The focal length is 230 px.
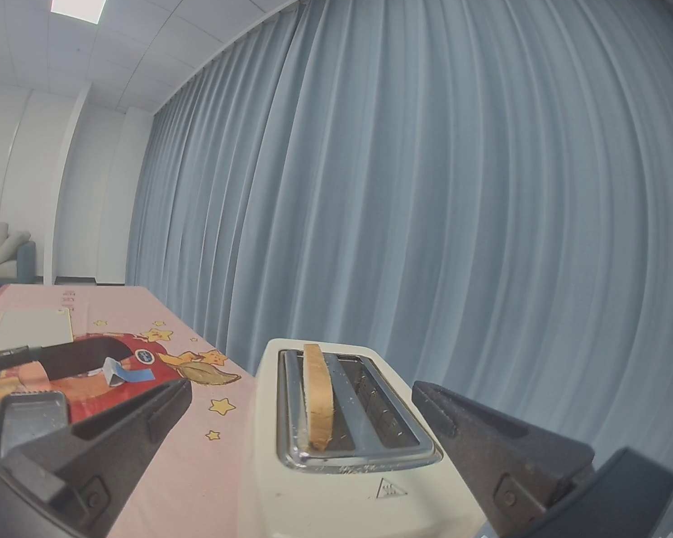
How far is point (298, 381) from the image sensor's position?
174mm

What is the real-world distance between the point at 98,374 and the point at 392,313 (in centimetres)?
77.2

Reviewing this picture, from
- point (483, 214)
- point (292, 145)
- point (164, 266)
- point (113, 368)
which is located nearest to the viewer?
point (113, 368)

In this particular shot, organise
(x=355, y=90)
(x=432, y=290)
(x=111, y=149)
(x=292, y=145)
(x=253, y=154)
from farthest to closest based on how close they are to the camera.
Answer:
(x=111, y=149), (x=253, y=154), (x=292, y=145), (x=355, y=90), (x=432, y=290)

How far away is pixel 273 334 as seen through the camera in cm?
105.6

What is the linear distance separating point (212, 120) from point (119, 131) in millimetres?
2690

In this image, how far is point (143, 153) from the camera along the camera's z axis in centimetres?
263.2

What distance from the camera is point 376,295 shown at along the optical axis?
79.9 cm

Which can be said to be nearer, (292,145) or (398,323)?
(398,323)

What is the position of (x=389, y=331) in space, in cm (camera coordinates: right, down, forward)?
(17.7, 20.3, 76.1)

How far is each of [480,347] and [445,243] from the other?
1.092 feet

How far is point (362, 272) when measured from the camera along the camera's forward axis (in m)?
0.823

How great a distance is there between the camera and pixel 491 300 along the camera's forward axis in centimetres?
63.4

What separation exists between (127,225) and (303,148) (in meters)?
3.367

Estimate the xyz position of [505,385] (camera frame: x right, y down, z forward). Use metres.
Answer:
(0.502, 0.334, 0.573)

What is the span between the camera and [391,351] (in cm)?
75.4

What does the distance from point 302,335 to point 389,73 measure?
3.798ft

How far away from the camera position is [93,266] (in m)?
2.432

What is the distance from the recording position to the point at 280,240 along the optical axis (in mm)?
1045

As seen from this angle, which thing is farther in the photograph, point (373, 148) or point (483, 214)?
point (373, 148)

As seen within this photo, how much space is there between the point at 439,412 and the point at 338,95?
1.155m

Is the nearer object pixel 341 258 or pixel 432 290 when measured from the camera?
pixel 432 290

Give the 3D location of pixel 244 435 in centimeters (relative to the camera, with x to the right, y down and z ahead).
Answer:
(-11.9, 22.9, 26.3)
